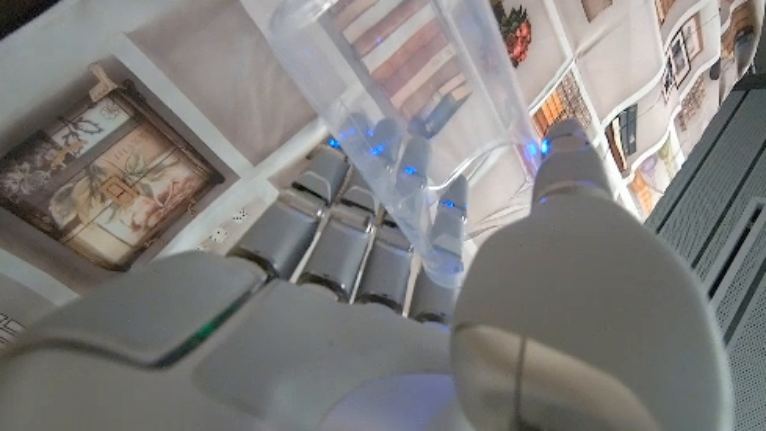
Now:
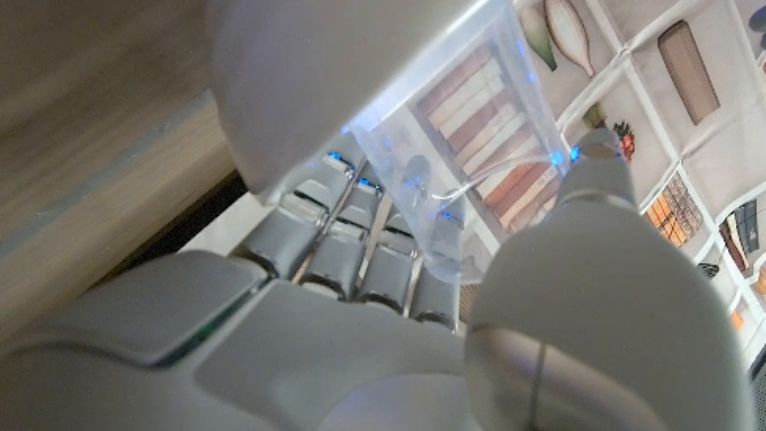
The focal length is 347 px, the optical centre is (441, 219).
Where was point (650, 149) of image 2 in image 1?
[547, 42]
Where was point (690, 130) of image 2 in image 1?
[584, 27]
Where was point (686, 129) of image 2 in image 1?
[581, 25]
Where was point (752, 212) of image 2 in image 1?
[633, 116]
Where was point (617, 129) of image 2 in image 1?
[515, 14]
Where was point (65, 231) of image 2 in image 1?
out of view
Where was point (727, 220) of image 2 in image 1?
[612, 123]
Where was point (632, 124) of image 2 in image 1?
[529, 11]
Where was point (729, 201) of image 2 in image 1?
[615, 104]
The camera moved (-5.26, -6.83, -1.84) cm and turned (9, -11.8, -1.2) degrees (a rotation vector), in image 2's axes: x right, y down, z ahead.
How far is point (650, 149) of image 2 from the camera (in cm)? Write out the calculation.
Match in image 1: (547, 42)
Lens distortion: small, but non-square pixels can throw off triangulation
Estimated depth ≈ 57.9 cm
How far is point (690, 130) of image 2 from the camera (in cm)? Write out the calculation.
Match in image 1: (584, 27)
Lens distortion: small, but non-square pixels can throw off triangulation
Estimated depth ≈ 61.1 cm
